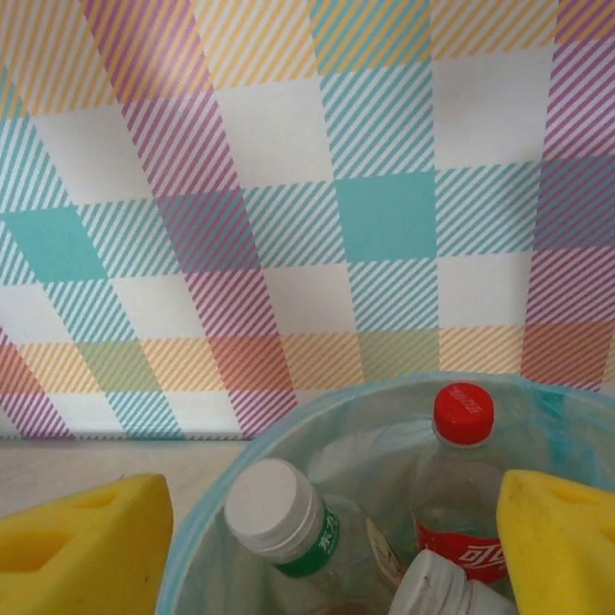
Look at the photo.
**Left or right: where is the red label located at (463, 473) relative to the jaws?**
right

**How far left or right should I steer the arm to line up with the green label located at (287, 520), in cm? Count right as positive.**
-1.9

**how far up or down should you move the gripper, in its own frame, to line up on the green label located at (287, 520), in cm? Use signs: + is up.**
-10.9

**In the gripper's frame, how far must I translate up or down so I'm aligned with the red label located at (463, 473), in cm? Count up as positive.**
-13.5

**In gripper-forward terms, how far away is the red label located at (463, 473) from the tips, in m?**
0.145

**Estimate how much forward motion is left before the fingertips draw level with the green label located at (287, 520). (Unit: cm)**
8.9

